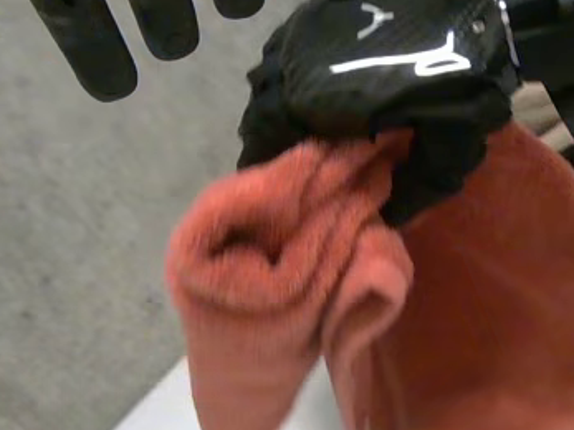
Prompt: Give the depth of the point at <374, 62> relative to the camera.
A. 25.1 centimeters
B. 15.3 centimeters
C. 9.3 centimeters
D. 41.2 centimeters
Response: A

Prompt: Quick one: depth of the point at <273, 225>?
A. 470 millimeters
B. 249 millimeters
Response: B

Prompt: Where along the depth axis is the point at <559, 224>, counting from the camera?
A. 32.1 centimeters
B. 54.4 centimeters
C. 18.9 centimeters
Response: A

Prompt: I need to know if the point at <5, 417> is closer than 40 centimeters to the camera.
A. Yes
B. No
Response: B

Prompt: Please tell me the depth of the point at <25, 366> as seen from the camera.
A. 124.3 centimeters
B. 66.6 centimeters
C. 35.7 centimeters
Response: B

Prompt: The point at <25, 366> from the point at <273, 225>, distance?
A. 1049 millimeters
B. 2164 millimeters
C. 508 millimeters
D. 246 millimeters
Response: C

